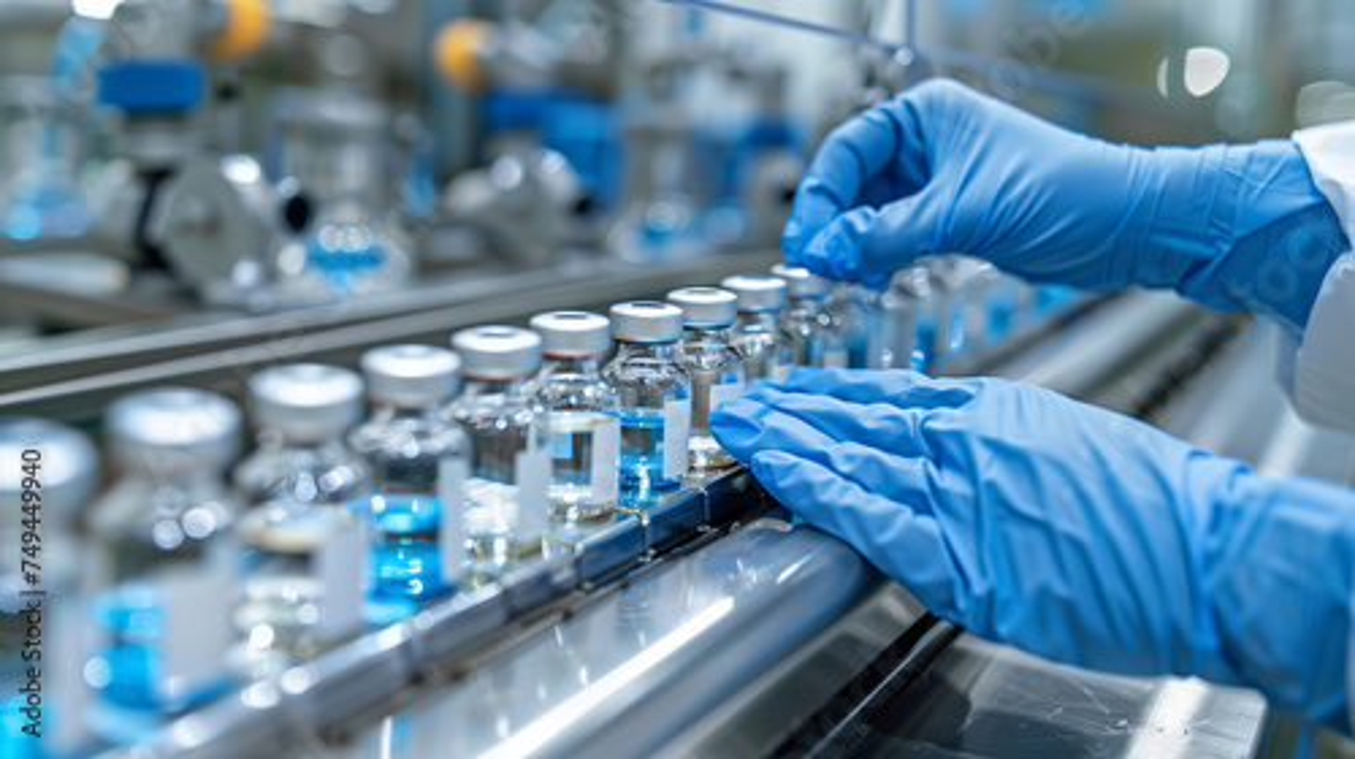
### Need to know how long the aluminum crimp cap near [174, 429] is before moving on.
Judging from the image, the aluminum crimp cap near [174, 429] is about 2.3cm long.

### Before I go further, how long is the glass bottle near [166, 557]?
The longest side of the glass bottle near [166, 557] is approximately 5.7cm.

